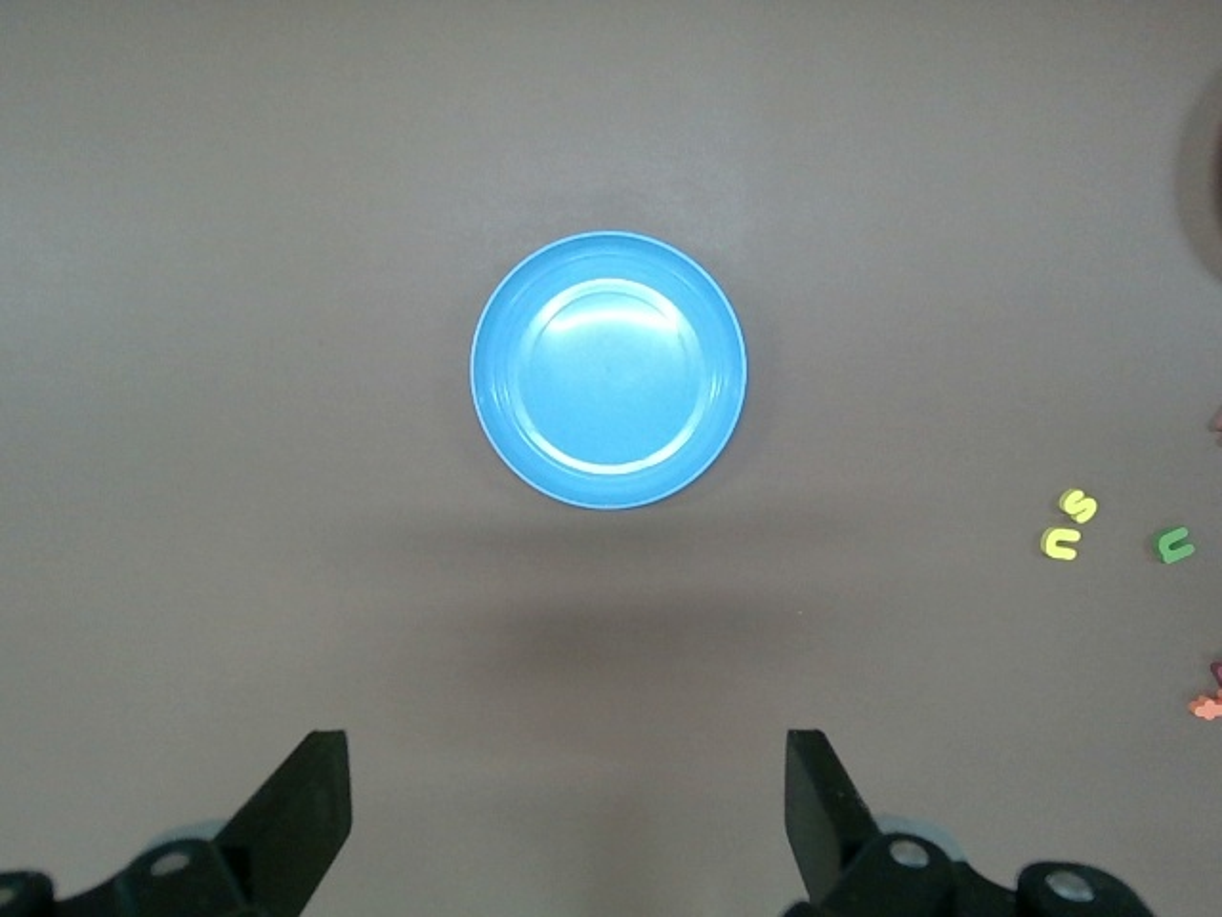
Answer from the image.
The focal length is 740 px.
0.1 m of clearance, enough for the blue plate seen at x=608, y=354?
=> no
